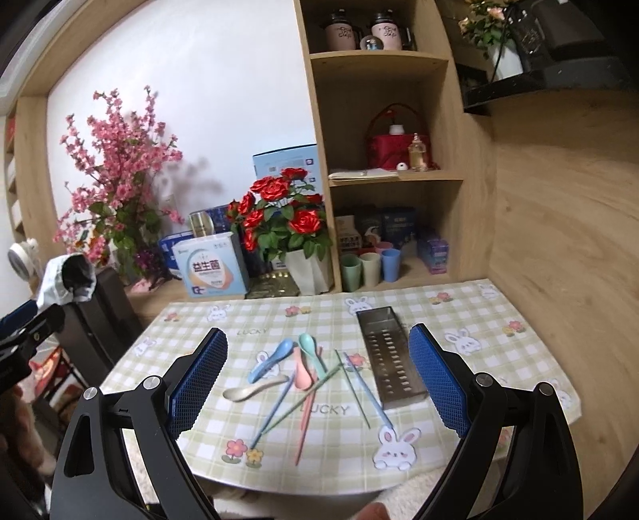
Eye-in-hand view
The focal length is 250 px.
What is the Euclidean distance between the spot at pixel 241,316 and the red rose pot @ 300,258?

Around 0.261 m, point to point.

Calculate the distance from the checked bunny-print cloth @ 459,320 to the perforated metal tray @ 389,366.

~0.249 m

So how far away from us is the checked bunny-print cloth @ 459,320 in this picture?

Approximately 0.569 m.

Which of the beige spoon @ 253,390 or the teal spoon @ 310,347 is the shorter distance from the camera?

The beige spoon, I think.

Give me the range from the camera to the pink spoon @ 302,372.

Depth: 0.494 m.

The red rose pot @ 300,258 — depth?

Estimated at 0.755 m.

Report the depth value at the spot at pixel 241,316.

Depth: 0.744 m.

